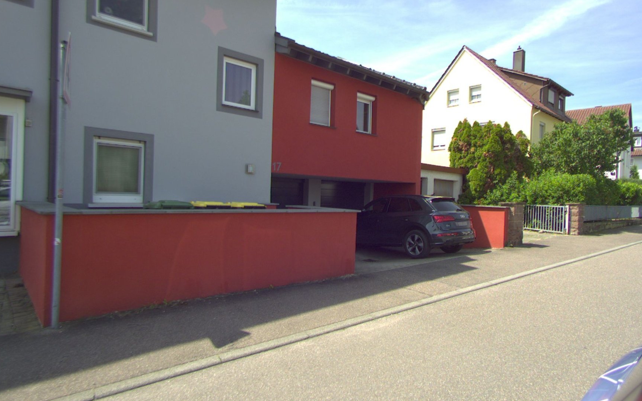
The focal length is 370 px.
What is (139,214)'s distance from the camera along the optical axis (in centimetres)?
447

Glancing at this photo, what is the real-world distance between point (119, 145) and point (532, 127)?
21.5 m

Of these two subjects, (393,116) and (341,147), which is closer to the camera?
(341,147)

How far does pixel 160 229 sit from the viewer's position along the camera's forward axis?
4627 mm

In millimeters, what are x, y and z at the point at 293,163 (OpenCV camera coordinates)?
(-701, -921, 9383)

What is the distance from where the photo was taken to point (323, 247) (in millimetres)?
6271

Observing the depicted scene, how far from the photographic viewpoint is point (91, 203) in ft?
21.3

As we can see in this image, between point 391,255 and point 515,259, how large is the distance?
342cm

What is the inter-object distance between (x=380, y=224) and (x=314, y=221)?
15.5ft

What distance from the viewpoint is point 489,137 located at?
56.2 feet

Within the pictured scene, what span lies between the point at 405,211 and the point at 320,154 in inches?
108

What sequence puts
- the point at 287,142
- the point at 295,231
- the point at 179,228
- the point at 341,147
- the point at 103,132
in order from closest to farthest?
the point at 179,228, the point at 295,231, the point at 103,132, the point at 287,142, the point at 341,147

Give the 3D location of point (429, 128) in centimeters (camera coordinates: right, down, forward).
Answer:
(764, -494, 2606)

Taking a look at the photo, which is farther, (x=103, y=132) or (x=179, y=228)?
(x=103, y=132)

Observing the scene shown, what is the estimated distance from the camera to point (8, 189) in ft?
18.6

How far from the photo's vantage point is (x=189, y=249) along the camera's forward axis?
4.85m

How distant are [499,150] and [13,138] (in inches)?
673

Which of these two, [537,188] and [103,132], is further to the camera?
[537,188]

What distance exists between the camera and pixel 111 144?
6.78 metres

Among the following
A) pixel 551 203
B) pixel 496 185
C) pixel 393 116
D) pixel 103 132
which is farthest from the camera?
pixel 496 185

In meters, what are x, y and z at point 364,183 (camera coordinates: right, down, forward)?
(1.67, -0.63, 14.12)

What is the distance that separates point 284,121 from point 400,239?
4350 millimetres

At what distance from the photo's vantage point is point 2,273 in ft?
18.8
